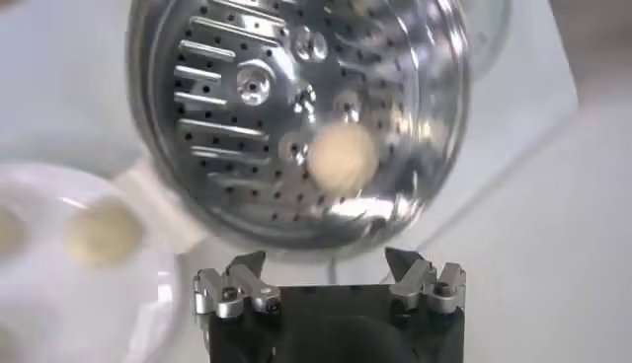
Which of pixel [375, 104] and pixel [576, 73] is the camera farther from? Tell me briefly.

Pixel [576, 73].

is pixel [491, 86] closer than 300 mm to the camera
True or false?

false

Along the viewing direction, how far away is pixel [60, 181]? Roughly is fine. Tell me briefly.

Close to 378 mm.

